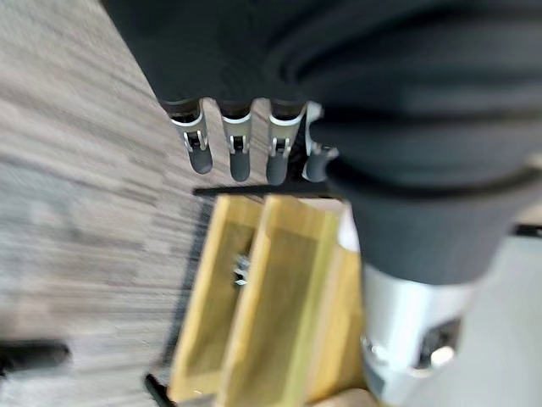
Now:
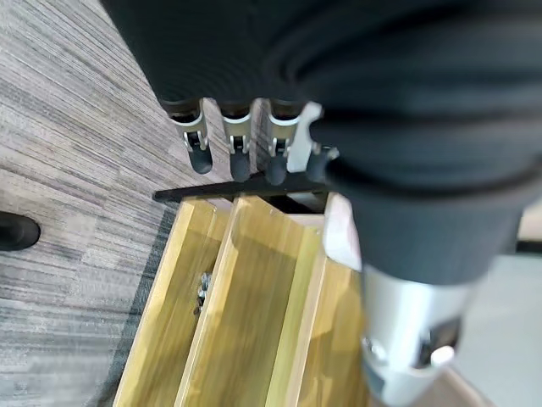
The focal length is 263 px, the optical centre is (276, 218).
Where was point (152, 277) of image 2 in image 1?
[196, 259]
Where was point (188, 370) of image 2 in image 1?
[233, 331]
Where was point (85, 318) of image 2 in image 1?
[149, 293]
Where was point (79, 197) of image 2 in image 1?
[136, 199]
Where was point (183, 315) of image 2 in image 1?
[224, 289]
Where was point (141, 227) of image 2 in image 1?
[185, 219]
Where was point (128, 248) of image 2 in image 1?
[177, 237]
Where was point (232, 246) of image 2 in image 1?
[264, 235]
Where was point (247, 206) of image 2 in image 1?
[276, 202]
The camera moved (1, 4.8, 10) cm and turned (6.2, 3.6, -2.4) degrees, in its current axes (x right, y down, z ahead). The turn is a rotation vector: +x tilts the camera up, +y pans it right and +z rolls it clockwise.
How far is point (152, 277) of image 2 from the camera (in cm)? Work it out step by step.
Match in image 1: (196, 259)
Lens distortion: small
With the camera's turn undone = (196, 259) rotated by (-6.2, -3.6, 2.4) degrees = (173, 286)
Shift in x = 173 - 152 = 21 px
Pixels from centre = 173 - 276 = -103 px
Depth = (focal length * move right - pixels from centre * move ahead) / shift = (263 * 1 - (-103) * 10) / 21 = (263 - (-1030)) / 21 = 1293 / 21 = 61.6 cm
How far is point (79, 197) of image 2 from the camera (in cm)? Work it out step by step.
Match in image 1: (136, 199)
Lens distortion: small
With the camera's turn undone = (136, 199) rotated by (-6.2, -3.6, 2.4) degrees = (115, 221)
Shift in x = 115 - 79 = 36 px
Pixels from centre = 115 - 276 = -161 px
Depth = (focal length * move right - pixels from centre * move ahead) / shift = (263 * 1 - (-161) * 10) / 36 = (263 - (-1610)) / 36 = 1873 / 36 = 52.0 cm
